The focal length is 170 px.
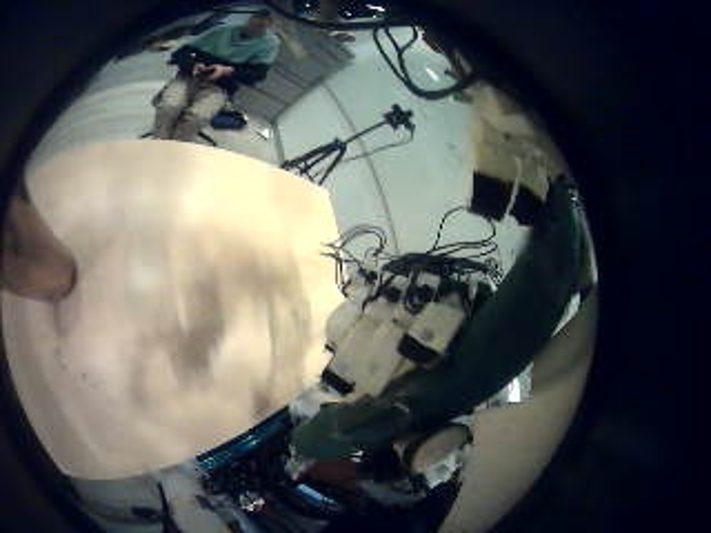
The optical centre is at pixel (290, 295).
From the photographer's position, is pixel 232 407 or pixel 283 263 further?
pixel 283 263

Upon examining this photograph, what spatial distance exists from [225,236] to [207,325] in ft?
0.69

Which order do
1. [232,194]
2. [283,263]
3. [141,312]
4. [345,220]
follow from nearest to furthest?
[141,312] → [232,194] → [283,263] → [345,220]

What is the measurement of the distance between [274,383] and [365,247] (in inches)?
41.65

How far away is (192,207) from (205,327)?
270 millimetres

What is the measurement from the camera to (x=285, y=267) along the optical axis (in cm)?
48.9

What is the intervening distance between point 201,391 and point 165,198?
42.1 cm

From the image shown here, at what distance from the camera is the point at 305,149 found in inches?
49.73

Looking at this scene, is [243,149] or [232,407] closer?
[232,407]

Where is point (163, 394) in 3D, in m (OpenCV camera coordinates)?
(-0.252, 0.191, 0.238)

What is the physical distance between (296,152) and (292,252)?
1.54 meters

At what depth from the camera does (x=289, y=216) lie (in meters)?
0.52

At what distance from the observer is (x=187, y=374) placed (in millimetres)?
279

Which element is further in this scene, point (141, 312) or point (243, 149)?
point (243, 149)

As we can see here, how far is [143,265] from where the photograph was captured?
242 mm

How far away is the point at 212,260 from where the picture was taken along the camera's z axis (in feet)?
1.12

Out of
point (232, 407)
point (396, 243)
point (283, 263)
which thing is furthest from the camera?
point (396, 243)

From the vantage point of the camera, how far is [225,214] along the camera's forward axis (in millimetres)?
369

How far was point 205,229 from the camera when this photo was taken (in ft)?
1.09

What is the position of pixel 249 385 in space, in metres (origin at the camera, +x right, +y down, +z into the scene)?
(-0.106, 0.220, 0.370)

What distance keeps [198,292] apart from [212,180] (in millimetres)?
286

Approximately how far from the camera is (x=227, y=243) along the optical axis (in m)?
0.37

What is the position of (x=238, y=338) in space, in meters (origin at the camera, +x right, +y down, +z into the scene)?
(-0.126, 0.100, 0.368)
